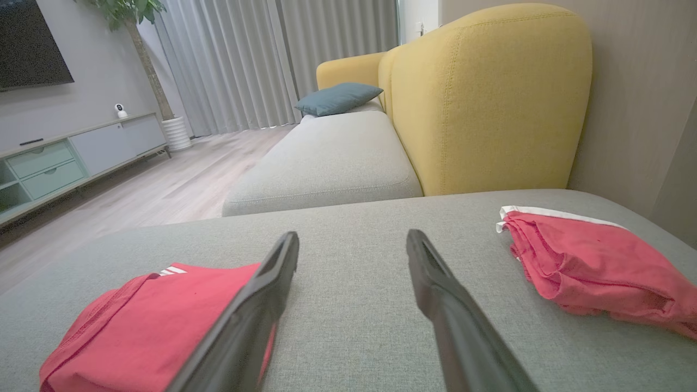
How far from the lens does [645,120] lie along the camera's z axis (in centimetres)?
42.1

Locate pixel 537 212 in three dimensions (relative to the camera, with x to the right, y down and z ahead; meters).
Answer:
(0.242, -0.007, 0.341)

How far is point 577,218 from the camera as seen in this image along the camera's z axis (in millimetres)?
331

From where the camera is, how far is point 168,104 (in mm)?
3110

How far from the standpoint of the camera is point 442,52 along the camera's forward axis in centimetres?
53.9

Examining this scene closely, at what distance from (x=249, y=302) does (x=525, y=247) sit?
0.972 feet

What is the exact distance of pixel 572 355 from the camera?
221 millimetres

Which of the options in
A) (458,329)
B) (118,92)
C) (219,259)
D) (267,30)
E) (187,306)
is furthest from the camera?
(267,30)

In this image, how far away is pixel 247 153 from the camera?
263.2 centimetres

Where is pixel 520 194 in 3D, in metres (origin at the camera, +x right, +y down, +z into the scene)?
(0.320, -0.043, 0.496)

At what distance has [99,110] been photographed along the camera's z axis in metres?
2.471

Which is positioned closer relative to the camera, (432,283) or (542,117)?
(432,283)

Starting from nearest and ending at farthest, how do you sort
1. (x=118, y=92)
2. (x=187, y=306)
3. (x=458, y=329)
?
(x=458, y=329)
(x=187, y=306)
(x=118, y=92)

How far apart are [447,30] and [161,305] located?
0.706 m

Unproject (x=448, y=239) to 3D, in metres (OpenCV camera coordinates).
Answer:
(0.137, 0.030, 0.371)

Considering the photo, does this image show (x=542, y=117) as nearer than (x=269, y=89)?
Yes

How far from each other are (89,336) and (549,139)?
0.787 meters

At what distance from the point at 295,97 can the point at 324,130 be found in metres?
2.729

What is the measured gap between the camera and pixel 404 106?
101.0cm

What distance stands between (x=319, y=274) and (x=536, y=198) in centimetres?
40.4

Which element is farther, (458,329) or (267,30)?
(267,30)

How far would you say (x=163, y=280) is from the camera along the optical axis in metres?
0.324

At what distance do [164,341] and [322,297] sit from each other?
159 millimetres
